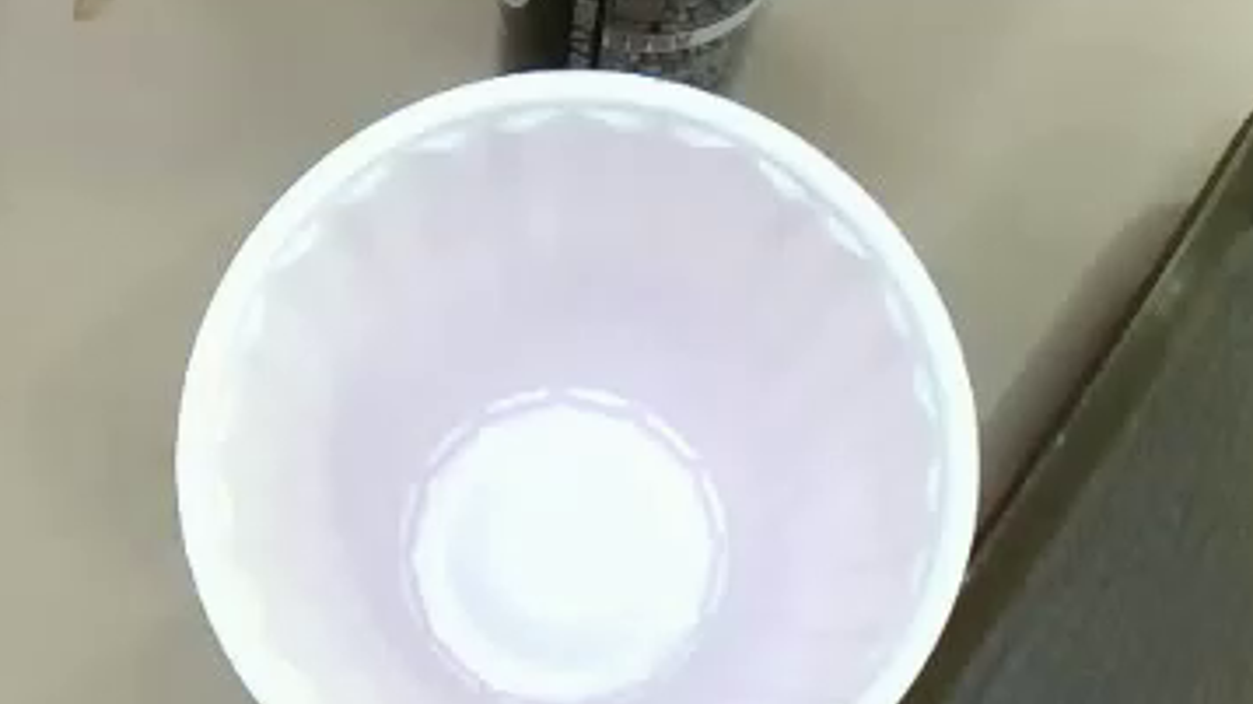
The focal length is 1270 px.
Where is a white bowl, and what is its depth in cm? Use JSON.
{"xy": [575, 439], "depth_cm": 24.2}
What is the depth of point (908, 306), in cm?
15.8
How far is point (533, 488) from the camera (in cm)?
24.0
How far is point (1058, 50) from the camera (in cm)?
28.6
